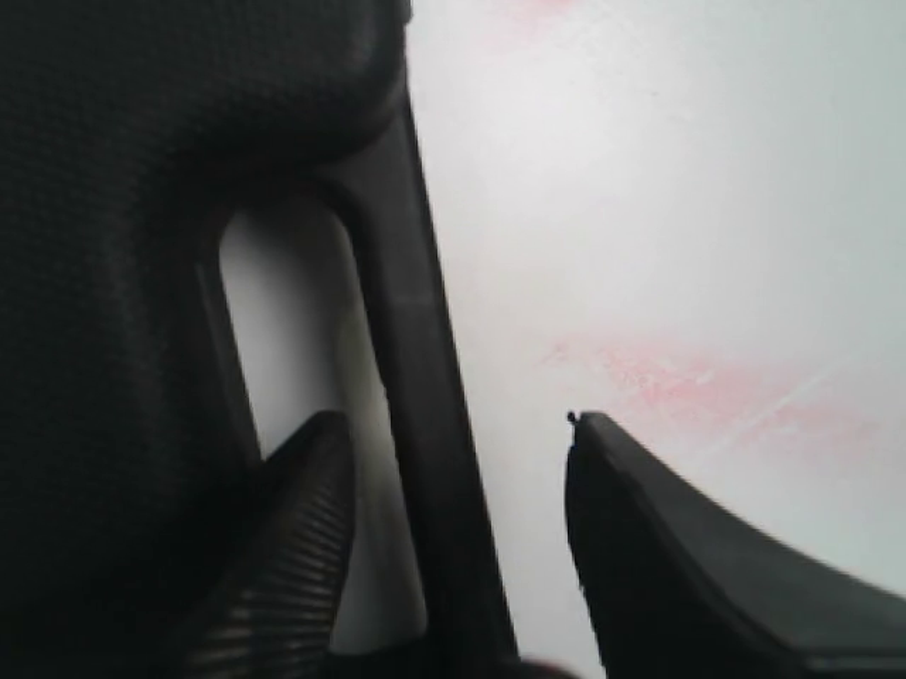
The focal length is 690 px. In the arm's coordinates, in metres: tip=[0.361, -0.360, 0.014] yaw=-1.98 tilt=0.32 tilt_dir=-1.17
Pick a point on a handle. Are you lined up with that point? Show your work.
Handle: at (425, 361)
Going straight down, the gripper lands at: (460, 493)
Error right in the picture ≈ -0.007 m
Error up in the picture ≈ 0.024 m
Picture right, in the arm's axes = (cos(yaw), sin(yaw)) = (cos(-1.98), sin(-1.98)) = (-0.398, -0.917)
Picture up, in the arm's axes = (-sin(yaw), cos(yaw)) = (0.917, -0.398)
Move = error right × picture right + error up × picture up = -0.007 × (-0.398, -0.917) + 0.024 × (0.917, -0.398) = (0.025, -0.003) m
Target = tip + move = (0.361, -0.360) + (0.025, -0.003) = (0.386, -0.363) m
Distance to move = √(0.025² + (-0.003)²) = 0.025 m
Lined up (within 0.02 m)? 0.025 ≥ 0.02, so no
